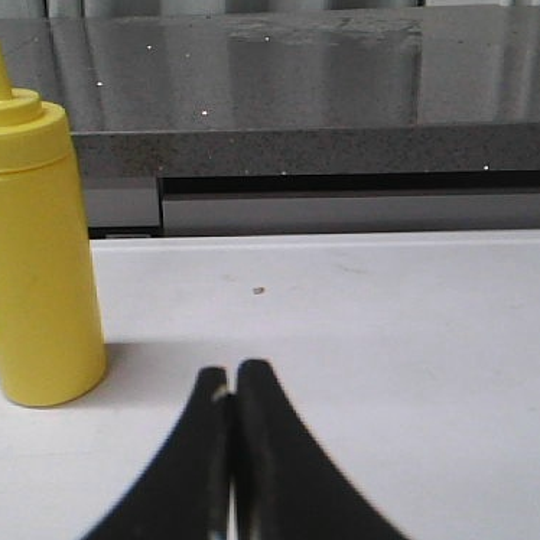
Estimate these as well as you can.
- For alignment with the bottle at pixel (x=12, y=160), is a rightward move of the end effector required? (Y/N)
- N
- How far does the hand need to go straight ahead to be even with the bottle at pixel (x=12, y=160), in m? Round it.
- 0.23 m
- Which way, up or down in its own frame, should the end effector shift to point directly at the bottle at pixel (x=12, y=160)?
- down
